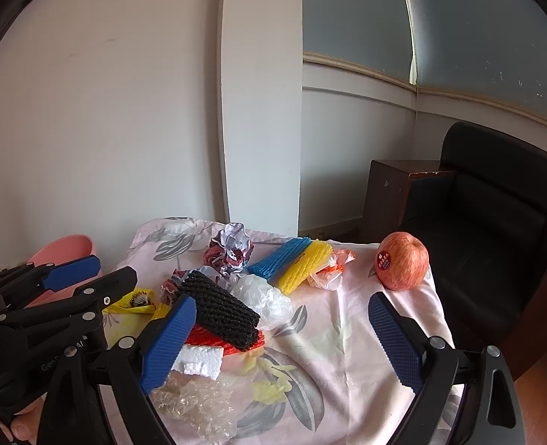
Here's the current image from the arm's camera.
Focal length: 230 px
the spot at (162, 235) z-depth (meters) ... 0.40
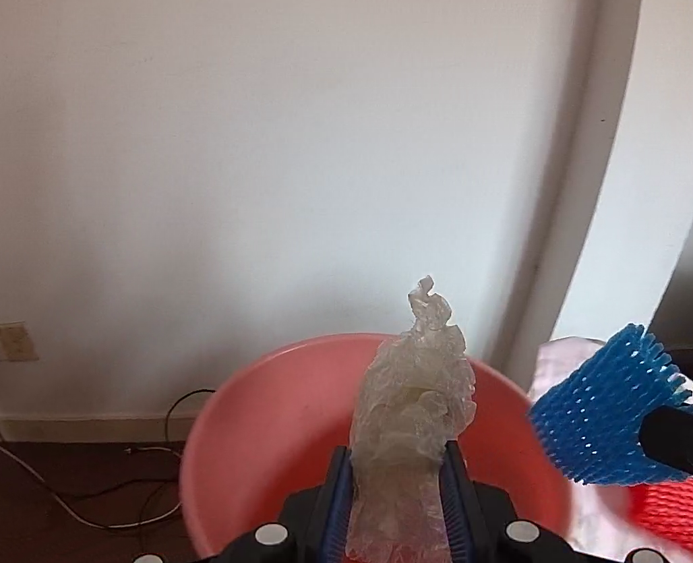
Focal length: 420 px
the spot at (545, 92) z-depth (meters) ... 0.58
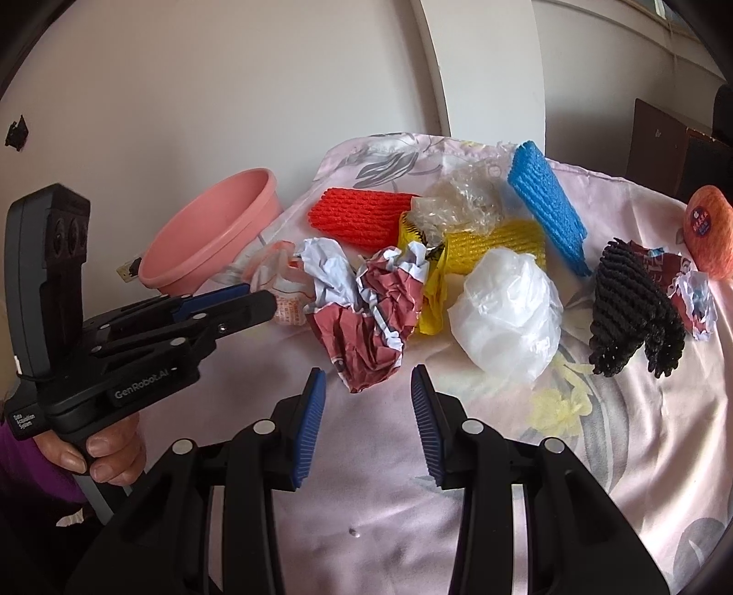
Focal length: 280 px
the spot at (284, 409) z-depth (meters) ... 0.09
